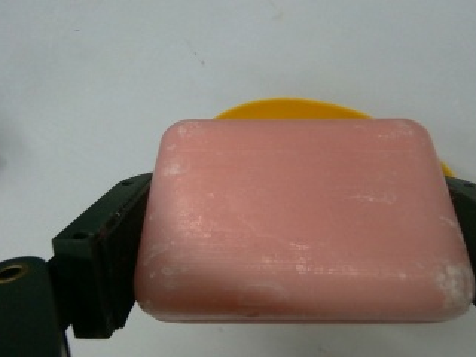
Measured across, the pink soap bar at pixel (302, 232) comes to 49 millimeters.
